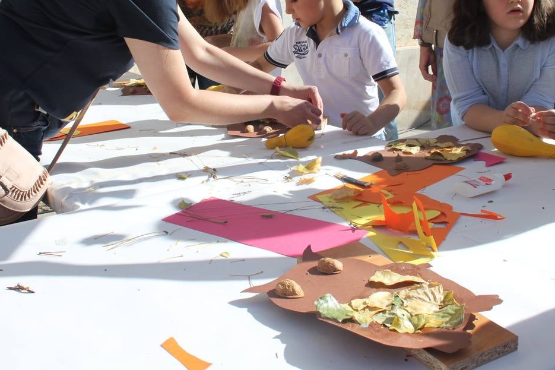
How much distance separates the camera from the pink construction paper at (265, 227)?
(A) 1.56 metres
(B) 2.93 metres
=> A
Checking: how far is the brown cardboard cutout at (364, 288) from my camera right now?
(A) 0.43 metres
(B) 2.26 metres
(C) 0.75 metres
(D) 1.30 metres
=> D
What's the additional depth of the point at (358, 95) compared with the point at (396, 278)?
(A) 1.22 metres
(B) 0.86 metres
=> A
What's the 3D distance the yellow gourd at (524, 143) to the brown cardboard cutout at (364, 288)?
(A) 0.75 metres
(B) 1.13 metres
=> A
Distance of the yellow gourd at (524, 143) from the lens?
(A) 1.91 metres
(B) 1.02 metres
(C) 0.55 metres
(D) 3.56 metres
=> A
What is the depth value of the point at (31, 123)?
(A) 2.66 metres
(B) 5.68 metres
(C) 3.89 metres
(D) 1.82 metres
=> D
